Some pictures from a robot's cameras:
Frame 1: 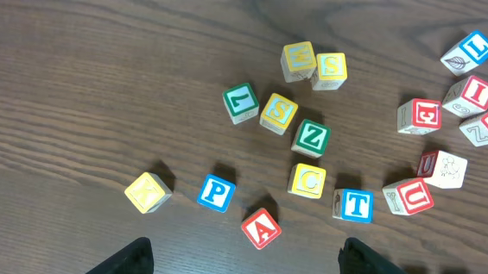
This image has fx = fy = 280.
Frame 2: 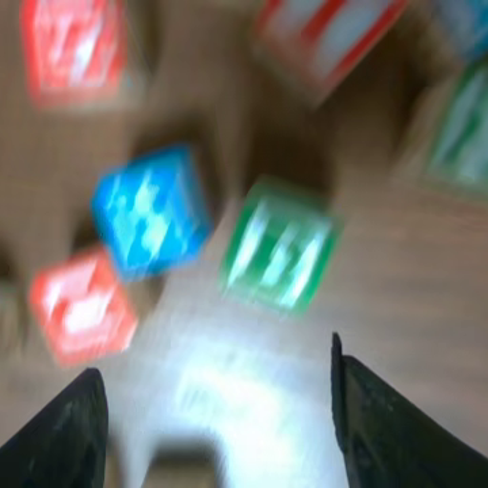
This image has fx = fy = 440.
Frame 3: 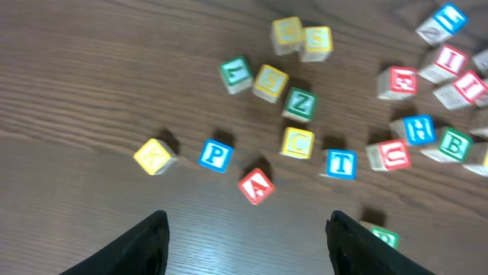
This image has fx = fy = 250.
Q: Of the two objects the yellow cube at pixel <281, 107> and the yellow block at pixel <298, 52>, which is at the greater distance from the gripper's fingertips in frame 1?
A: the yellow block
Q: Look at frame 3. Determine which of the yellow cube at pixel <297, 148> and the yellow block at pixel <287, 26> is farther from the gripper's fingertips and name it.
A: the yellow block
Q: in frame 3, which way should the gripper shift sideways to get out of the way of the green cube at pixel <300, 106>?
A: left
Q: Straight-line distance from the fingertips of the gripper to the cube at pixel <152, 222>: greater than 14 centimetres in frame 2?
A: no
